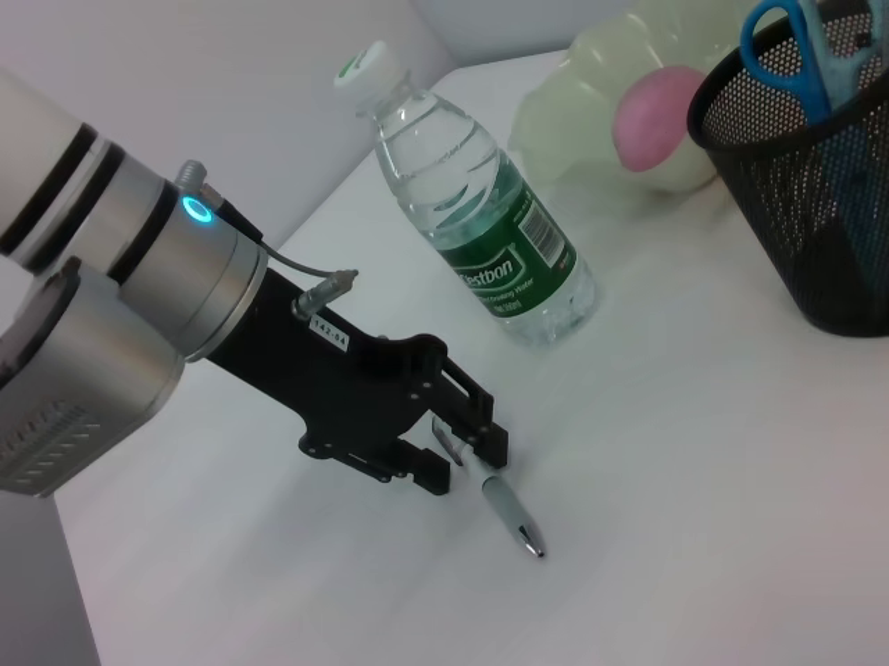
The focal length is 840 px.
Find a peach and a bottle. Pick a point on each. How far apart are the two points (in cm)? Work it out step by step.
Peach: pixel (653, 113), depth ~ 45.2 cm
Bottle: pixel (479, 224), depth ~ 41.4 cm
Offset in the image plane ~ 11.4 cm
Depth offset = 45.2 - 41.4 = 3.8 cm
Total distance = sqrt(offset in the image plane**2 + depth offset**2) = sqrt(11.4**2 + 3.8**2) = 12.0 cm
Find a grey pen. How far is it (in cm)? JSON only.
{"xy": [510, 518], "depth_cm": 38.5}
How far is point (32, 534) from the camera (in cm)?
82.0
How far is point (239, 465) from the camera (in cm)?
59.7
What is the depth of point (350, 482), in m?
0.49
